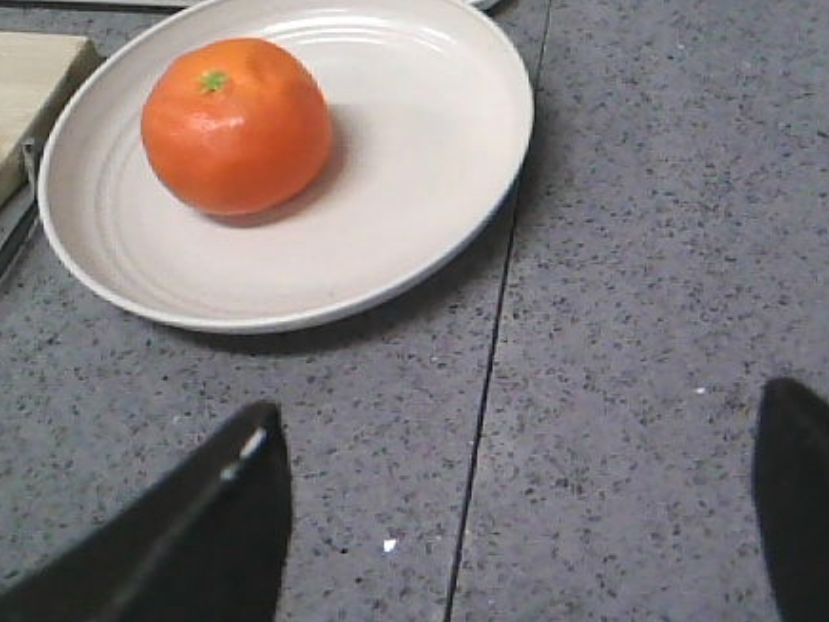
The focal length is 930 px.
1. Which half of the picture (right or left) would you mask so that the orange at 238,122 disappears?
left
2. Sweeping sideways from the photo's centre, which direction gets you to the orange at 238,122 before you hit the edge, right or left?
left
